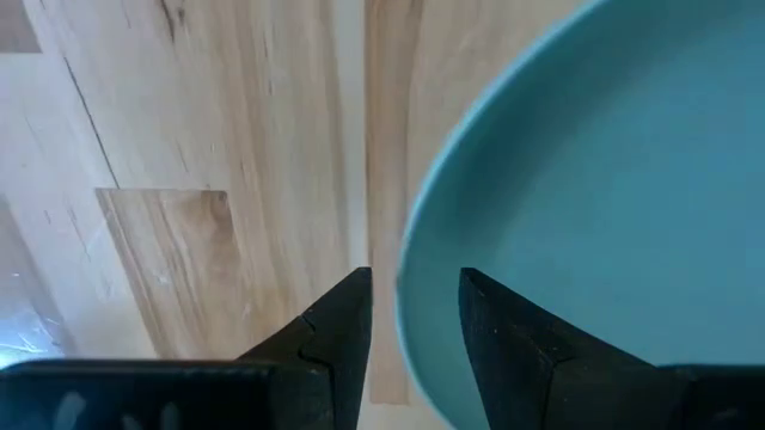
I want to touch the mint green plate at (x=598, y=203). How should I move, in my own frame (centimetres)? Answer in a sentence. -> My fingers reach the mint green plate at (x=598, y=203) once I move 5.6 cm right, 1.9 cm up and 1.7 cm forward.
